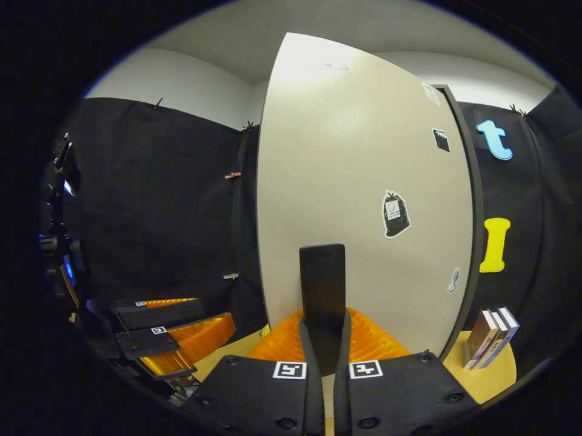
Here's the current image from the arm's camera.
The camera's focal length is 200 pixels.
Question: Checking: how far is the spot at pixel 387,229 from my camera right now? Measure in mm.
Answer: Approximately 159 millimeters.

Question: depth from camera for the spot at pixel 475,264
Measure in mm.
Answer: Approximately 176 millimeters.

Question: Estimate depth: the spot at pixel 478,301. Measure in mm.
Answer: Approximately 424 millimeters.

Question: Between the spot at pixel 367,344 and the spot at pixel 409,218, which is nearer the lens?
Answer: The spot at pixel 367,344.

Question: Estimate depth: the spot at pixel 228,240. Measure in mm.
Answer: Approximately 936 millimeters.

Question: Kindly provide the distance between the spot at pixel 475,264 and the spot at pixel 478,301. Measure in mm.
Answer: Approximately 618 millimeters.

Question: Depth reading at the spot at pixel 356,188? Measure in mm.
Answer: Approximately 156 millimeters.

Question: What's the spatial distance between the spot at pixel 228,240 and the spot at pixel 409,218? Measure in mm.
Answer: Approximately 894 millimeters.

